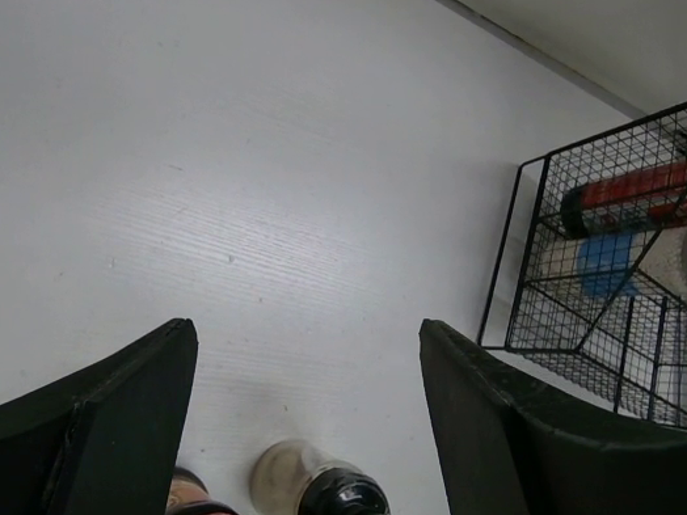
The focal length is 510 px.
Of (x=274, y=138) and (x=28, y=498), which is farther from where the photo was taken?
(x=274, y=138)

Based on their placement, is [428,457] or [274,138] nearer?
[274,138]

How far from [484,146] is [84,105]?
39.7 cm

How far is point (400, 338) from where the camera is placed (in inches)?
18.81

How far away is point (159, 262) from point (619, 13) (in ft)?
1.857

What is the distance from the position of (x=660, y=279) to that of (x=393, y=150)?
25.9 centimetres

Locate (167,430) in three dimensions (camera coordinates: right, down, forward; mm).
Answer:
(-42, 41, 118)

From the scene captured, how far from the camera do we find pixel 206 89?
412 millimetres

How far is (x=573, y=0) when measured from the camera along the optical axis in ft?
1.894

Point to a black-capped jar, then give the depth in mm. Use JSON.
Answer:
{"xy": [331, 507], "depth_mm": 305}

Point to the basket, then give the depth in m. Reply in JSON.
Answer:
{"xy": [534, 281], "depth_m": 0.521}

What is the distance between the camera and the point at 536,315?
0.564 meters

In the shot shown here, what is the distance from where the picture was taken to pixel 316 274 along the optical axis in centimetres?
44.1

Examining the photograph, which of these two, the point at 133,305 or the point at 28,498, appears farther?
the point at 133,305

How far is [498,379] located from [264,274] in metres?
0.335

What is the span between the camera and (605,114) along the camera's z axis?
694 mm

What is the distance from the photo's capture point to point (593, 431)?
6.7 centimetres

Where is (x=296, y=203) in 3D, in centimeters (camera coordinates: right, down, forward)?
(-4.0, -4.6, 44.1)

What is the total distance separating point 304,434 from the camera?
41.7 cm
